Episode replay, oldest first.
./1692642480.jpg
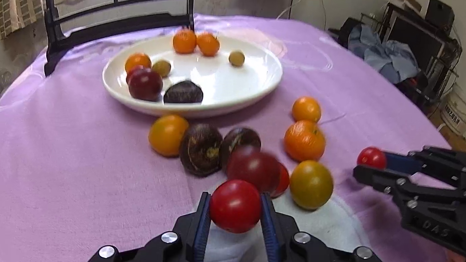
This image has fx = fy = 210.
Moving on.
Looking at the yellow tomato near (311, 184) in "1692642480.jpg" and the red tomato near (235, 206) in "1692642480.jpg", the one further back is the yellow tomato.
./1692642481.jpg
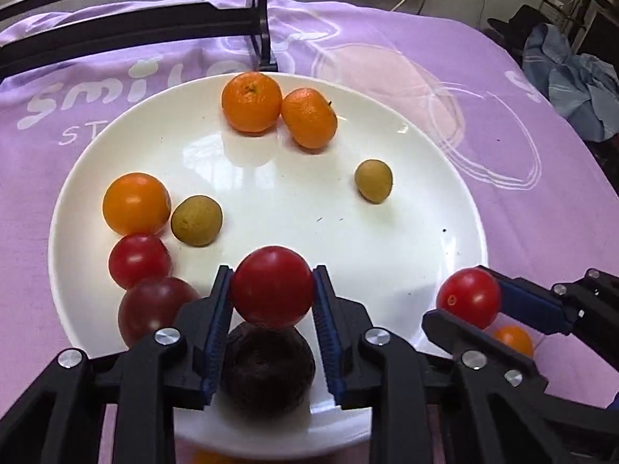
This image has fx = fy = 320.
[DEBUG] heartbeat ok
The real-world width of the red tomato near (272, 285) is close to 1.1 in.
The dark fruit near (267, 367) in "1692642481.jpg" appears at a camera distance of 4.8 in.
